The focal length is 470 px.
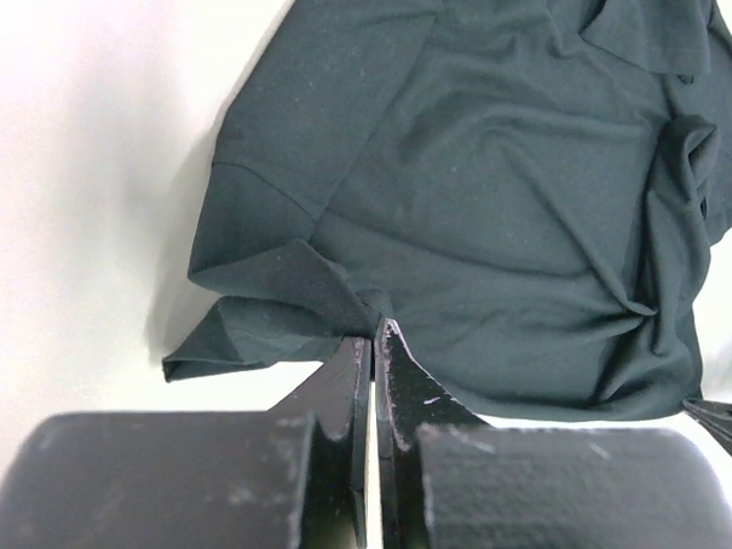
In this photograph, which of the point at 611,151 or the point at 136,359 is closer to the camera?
the point at 136,359

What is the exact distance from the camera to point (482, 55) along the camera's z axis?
334 mm

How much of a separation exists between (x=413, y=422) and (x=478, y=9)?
0.333 m

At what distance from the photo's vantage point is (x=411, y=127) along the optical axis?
1.042ft

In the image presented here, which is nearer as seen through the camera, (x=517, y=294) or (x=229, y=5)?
(x=229, y=5)

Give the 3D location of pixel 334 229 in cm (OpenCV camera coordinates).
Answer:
(-2.0, -2.9, 30.1)

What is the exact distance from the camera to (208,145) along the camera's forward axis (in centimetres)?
26.4

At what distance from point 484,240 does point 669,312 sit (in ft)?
0.669

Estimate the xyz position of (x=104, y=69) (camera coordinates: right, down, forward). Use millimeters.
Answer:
(-133, -104, 237)

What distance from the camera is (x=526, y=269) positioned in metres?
0.381

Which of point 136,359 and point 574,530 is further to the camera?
point 136,359

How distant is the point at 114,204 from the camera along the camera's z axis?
0.247 metres

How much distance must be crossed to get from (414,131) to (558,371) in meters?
0.247

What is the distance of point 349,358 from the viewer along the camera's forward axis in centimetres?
11.1

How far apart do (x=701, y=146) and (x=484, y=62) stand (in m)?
0.219

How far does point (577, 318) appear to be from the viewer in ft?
1.359

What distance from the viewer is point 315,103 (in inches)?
10.97
